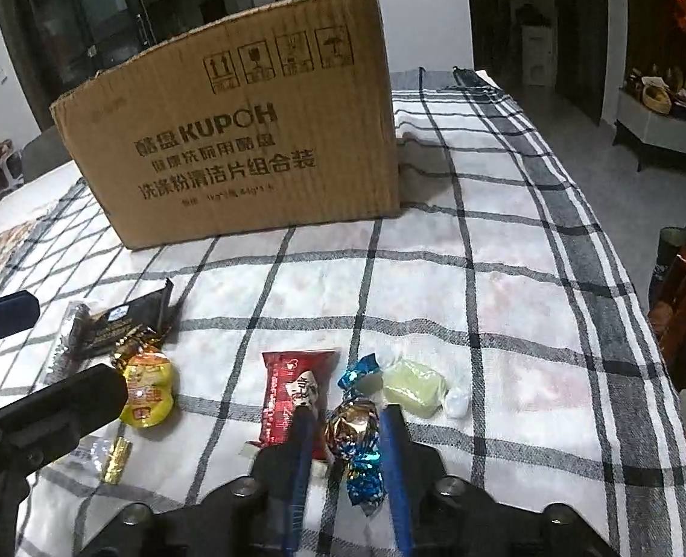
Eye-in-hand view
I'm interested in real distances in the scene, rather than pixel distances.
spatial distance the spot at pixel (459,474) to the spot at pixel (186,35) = 0.253 metres
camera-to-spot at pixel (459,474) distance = 0.125 metres
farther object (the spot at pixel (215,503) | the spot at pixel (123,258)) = the spot at pixel (123,258)
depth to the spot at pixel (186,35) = 0.161 metres
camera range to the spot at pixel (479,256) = 0.209 metres
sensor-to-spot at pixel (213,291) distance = 0.230 metres
